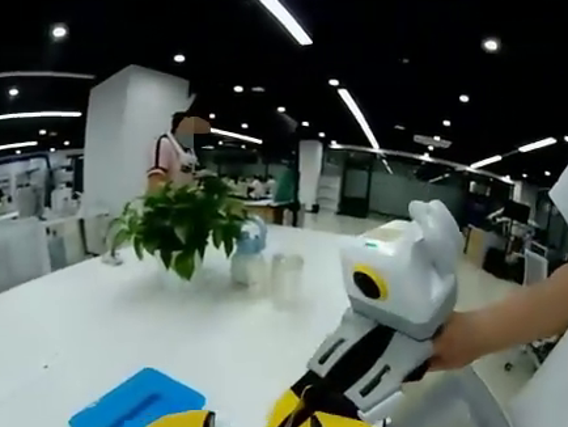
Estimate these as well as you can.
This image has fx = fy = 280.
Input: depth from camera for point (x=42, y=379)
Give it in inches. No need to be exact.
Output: 11 in.
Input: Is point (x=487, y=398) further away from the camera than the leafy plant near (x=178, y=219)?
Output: Nope.
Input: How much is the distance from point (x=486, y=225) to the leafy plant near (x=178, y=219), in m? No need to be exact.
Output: 5.77 m.
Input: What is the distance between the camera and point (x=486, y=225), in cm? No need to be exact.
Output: 449 cm.
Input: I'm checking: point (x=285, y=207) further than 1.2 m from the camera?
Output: Yep.
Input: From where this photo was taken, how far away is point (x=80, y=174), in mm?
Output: 4407 mm.
